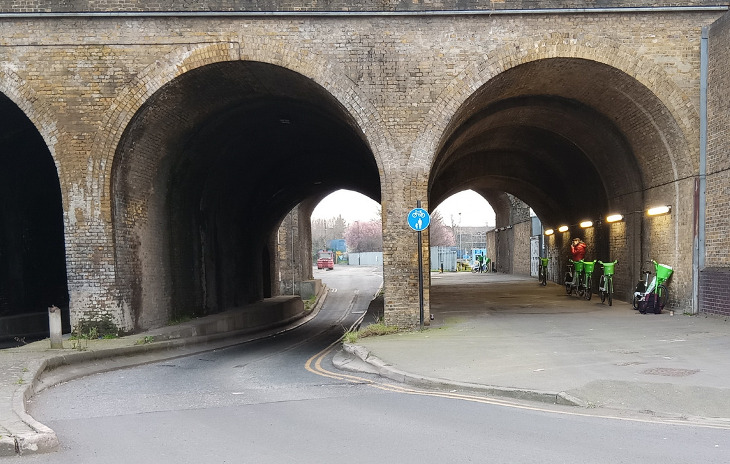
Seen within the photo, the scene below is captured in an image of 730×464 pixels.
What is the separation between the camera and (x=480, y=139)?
22.5 meters

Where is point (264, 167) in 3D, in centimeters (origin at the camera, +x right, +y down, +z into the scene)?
(-369, -235, 2202)

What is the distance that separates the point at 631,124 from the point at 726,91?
237 cm

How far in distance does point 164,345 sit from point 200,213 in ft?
19.3

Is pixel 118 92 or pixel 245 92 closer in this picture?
pixel 118 92

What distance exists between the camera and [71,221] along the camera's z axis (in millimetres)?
11873

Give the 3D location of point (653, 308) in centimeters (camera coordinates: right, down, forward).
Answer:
(627, 164, 1395)

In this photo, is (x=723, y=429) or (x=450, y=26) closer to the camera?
(x=723, y=429)

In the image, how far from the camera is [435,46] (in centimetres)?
1235

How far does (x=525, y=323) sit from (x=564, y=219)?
520 inches

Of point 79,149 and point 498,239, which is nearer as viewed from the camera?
point 79,149

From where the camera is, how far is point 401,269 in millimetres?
12345

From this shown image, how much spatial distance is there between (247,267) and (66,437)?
18.1m

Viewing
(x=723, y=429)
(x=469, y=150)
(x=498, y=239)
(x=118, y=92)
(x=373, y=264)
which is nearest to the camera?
(x=723, y=429)

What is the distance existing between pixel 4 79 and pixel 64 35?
1469 mm

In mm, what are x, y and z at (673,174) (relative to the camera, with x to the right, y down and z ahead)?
(6733, -1280, 13900)

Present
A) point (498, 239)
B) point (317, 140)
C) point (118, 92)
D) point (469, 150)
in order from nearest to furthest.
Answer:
point (118, 92)
point (317, 140)
point (469, 150)
point (498, 239)

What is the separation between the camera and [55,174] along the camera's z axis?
1932 centimetres

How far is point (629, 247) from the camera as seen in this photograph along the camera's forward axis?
660 inches

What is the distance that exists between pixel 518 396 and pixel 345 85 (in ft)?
24.0

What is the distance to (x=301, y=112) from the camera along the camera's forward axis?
16774 millimetres

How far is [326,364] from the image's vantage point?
10527 mm

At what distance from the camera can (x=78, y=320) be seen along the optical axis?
474 inches
